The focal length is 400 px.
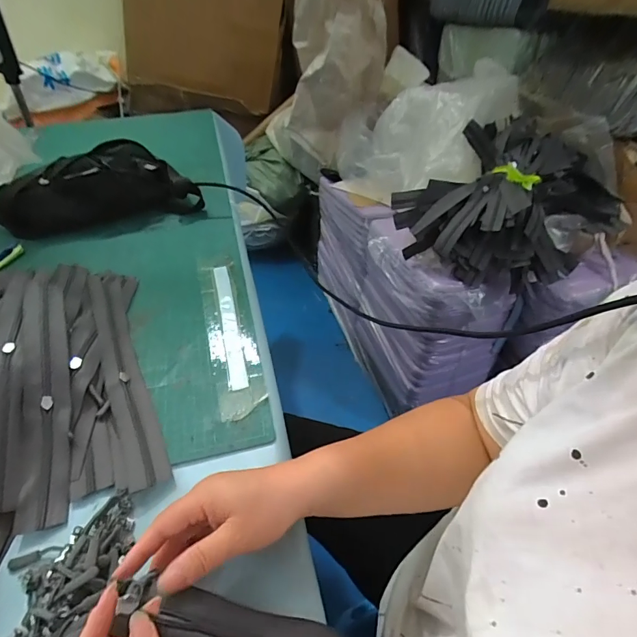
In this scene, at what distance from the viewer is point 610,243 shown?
93.7 centimetres

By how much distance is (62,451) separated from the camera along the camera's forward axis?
1.234 feet

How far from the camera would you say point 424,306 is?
951mm

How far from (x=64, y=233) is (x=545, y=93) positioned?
3.918ft

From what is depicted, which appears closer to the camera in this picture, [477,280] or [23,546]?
[23,546]

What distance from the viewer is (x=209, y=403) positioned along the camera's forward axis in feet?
1.44

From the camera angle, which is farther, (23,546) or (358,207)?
(358,207)

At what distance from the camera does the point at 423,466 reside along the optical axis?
1.176ft

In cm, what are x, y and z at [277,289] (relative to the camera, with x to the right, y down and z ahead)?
(-15.7, -11.1, 151.6)

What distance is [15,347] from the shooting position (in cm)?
40.4

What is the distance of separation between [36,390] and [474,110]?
0.98m

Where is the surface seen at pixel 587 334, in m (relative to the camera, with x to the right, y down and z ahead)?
(0.184, 0.011, 0.281)

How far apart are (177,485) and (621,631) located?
333mm

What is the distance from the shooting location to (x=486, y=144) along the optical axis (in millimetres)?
1003

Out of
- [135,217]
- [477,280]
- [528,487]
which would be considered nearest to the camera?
[528,487]

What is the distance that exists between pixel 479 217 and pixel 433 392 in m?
0.46

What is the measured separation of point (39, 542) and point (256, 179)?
55.29 inches

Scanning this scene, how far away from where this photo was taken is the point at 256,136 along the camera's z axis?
5.245 ft

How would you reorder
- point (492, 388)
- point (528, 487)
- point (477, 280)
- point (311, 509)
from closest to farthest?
point (528, 487)
point (311, 509)
point (492, 388)
point (477, 280)

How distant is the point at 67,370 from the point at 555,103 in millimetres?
1279

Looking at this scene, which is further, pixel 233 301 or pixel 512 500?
pixel 233 301

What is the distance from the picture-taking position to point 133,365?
1.510ft

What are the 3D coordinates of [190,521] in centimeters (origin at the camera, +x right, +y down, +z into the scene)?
(-9.5, 15.0, 29.5)
